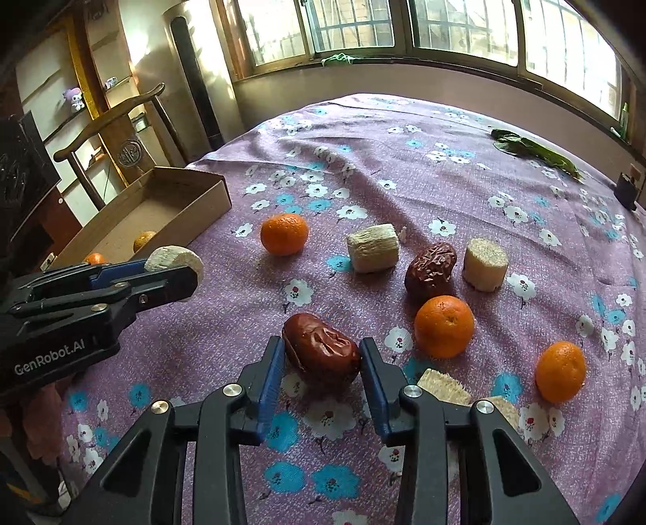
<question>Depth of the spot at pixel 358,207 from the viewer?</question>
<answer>221 millimetres.</answer>
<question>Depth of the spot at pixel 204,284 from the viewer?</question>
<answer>191 millimetres.</answer>
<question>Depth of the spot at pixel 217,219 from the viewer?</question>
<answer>250 millimetres.</answer>
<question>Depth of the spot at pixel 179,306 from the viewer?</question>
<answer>177 millimetres.</answer>
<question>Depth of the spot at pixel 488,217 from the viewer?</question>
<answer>186 millimetres.</answer>
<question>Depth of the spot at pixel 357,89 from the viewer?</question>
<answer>1090 millimetres.</answer>
